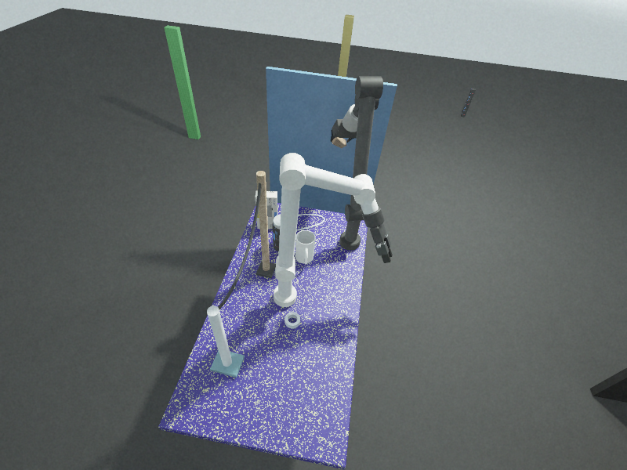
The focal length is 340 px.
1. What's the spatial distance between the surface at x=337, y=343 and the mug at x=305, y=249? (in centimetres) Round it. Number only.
35
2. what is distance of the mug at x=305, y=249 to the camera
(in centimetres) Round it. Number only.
127
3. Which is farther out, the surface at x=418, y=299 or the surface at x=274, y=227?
surface at x=418, y=299
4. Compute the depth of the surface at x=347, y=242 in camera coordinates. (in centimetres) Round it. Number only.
138
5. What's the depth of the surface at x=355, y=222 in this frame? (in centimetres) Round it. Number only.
131
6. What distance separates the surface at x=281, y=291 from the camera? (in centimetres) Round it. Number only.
116
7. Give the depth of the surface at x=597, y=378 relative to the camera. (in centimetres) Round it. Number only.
174
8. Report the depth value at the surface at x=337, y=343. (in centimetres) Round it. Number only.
112
